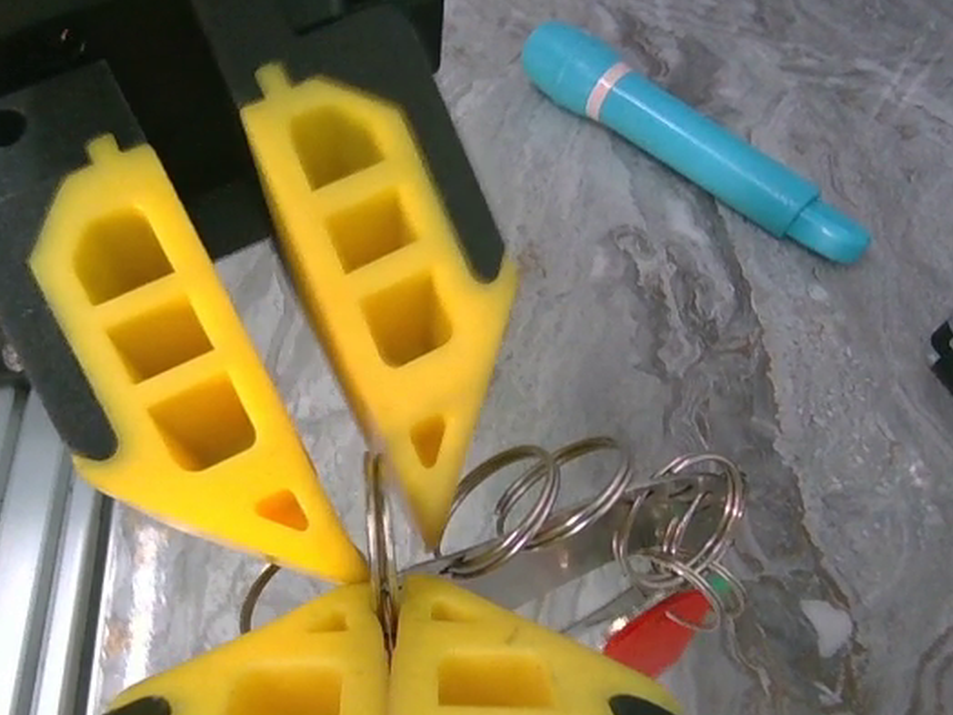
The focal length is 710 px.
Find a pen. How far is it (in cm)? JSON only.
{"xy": [688, 140], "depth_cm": 40.7}
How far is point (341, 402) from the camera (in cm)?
34.5
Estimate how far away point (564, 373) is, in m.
0.353
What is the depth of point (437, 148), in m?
0.095
